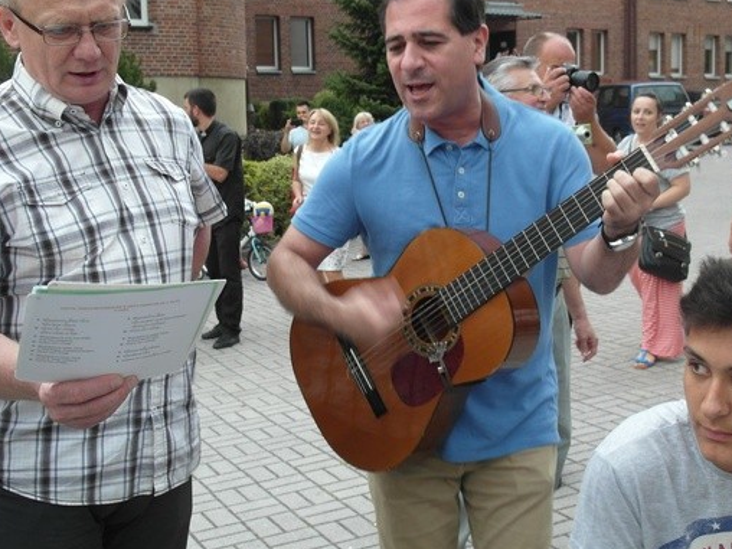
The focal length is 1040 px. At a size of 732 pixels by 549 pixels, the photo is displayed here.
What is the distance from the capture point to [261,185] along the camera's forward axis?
606 inches

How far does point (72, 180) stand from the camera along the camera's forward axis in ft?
7.45

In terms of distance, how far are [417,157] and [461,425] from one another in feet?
2.46

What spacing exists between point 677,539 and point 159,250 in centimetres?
128

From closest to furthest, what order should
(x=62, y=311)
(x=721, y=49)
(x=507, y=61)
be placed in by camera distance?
(x=62, y=311) < (x=507, y=61) < (x=721, y=49)

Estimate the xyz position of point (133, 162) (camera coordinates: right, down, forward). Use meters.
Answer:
(-0.53, -0.26, 2.39)

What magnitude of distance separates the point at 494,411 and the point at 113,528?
103 centimetres

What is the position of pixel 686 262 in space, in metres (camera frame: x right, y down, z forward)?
(1.90, -0.07, 6.10)

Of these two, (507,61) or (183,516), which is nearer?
(183,516)

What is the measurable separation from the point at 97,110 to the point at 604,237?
1.25 m

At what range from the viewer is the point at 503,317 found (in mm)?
2720

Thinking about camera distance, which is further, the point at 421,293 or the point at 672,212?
the point at 672,212

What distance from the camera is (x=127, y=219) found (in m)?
2.32

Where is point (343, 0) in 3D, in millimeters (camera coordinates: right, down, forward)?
(-653, -8022, 30424)

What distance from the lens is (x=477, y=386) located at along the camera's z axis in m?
2.81

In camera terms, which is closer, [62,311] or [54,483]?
[62,311]

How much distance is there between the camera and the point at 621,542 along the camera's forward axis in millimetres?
2115

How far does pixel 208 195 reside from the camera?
2.67m

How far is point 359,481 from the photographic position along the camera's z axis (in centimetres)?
563

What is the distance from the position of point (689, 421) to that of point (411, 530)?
1.01 m

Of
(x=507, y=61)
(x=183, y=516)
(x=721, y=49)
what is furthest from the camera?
(x=721, y=49)

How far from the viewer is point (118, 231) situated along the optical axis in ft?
7.55

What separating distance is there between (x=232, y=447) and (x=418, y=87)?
4028 mm
